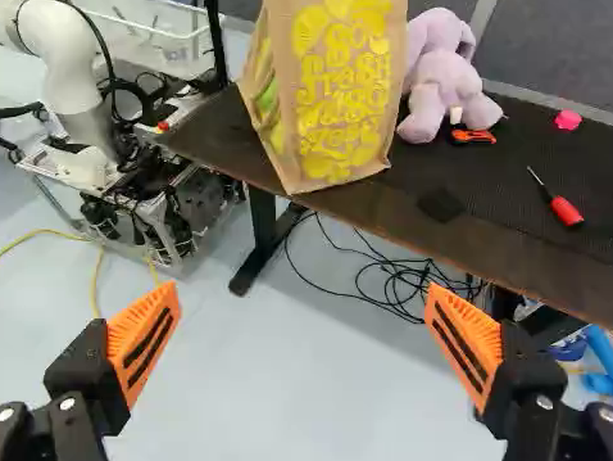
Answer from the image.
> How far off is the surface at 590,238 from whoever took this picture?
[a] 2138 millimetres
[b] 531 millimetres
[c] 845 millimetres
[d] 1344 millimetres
[b]
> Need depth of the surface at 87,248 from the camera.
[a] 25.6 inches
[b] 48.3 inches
[b]
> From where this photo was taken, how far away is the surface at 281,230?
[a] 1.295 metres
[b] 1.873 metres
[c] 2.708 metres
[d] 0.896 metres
[a]
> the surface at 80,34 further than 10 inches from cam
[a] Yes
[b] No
[a]
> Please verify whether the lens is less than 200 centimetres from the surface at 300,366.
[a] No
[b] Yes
[b]
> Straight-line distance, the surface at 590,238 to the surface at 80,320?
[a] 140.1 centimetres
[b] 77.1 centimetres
[a]
